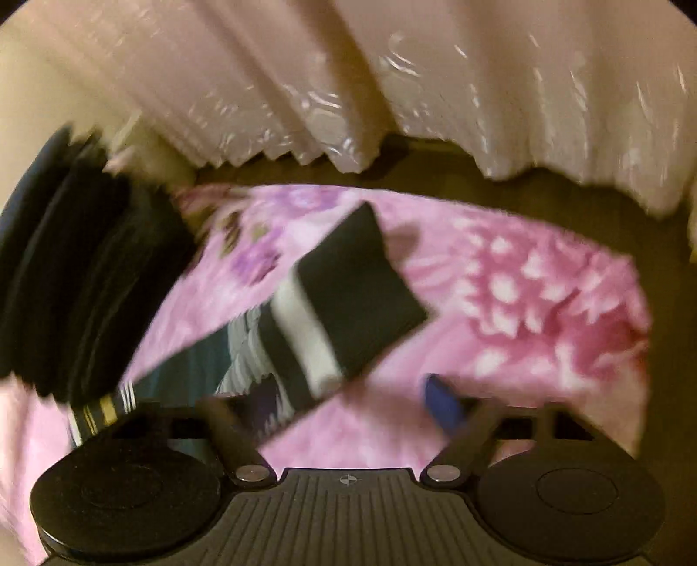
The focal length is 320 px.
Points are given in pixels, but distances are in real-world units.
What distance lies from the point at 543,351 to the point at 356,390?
11.3 centimetres

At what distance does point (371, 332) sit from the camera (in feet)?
0.664

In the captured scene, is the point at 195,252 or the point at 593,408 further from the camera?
the point at 195,252

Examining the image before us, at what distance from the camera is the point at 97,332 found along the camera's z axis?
309mm

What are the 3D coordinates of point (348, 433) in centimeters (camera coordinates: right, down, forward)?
(0.2, 8.3, 18.5)

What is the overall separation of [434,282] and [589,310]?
100 mm

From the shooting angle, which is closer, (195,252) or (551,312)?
(551,312)

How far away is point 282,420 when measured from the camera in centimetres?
20.7

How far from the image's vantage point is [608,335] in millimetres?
138

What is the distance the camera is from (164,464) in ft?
0.169

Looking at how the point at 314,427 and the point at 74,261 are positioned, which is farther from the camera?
the point at 74,261

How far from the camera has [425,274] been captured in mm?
206

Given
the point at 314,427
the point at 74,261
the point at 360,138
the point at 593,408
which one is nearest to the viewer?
the point at 593,408

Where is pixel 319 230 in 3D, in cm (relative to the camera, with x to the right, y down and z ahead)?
(-2.0, -5.4, 26.4)

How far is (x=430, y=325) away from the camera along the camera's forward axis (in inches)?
7.49

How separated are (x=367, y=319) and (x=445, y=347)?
53 mm

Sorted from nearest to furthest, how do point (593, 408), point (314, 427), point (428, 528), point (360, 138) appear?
point (428, 528) → point (593, 408) → point (314, 427) → point (360, 138)

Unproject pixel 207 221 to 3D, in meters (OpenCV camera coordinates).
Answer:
(-0.161, -0.087, 0.353)

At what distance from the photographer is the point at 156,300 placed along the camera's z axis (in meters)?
0.327

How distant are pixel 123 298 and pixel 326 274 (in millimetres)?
261

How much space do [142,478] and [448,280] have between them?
0.189 metres

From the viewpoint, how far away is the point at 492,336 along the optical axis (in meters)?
0.169

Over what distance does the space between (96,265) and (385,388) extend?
336 mm
